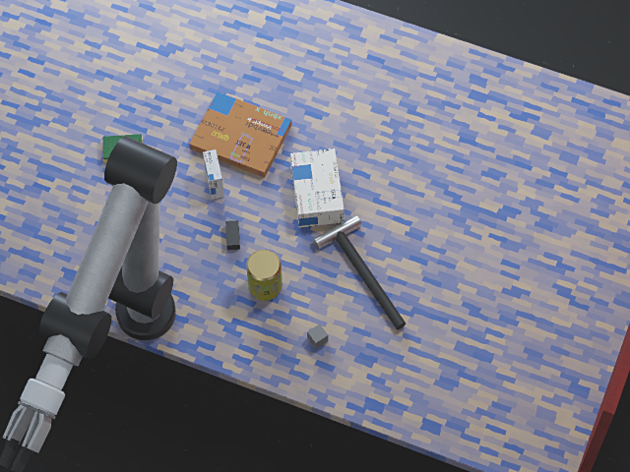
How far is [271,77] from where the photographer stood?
402.0 cm

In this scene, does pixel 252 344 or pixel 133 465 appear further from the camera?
pixel 133 465

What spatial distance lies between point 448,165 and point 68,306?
100.9cm

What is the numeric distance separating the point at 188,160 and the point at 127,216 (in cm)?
64.0

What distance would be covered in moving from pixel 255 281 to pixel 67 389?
0.889m

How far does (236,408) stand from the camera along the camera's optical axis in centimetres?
433.6

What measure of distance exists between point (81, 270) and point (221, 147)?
2.235 feet

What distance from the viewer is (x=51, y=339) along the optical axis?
333.7cm

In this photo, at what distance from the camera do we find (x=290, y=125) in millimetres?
3953

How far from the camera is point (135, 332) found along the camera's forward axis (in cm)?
369.8

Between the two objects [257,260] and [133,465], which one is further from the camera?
[133,465]

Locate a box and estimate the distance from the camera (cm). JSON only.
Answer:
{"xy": [214, 174], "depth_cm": 380.7}

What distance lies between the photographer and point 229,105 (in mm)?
3957

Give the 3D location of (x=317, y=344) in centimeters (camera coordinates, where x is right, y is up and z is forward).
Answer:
(0.5, -23.2, 369.7)

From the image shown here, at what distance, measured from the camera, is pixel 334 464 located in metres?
4.268

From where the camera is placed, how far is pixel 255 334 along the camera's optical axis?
12.237ft

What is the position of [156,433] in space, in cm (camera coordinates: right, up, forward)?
(-39.5, -49.1, 430.9)

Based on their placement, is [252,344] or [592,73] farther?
[592,73]
